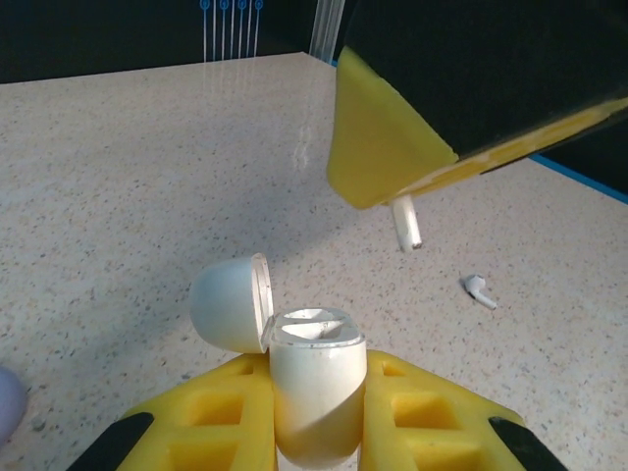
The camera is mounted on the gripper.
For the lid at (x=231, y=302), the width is 18 mm.
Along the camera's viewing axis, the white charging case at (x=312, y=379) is 72 mm out.
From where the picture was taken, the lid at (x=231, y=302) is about 77 mm away.
